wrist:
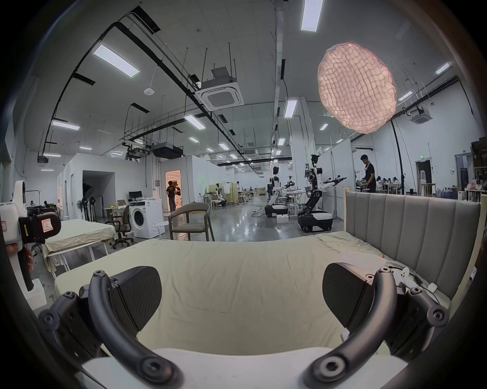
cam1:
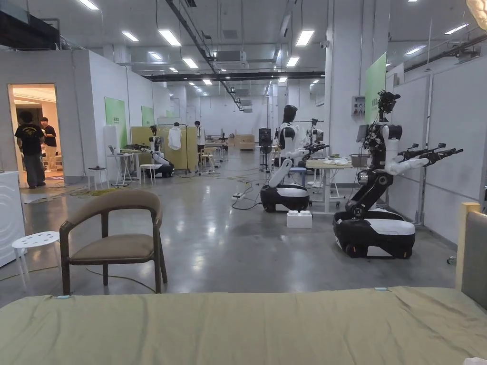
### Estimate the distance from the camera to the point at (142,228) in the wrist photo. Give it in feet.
8.6 feet.

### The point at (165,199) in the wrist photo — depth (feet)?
25.6 feet.

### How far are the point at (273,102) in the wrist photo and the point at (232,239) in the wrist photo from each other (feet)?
21.4 feet.

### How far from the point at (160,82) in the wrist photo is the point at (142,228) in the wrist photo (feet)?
16.9 feet.

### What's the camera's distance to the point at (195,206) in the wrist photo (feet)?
7.4 feet.

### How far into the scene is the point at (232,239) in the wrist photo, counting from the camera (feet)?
8.8 feet.

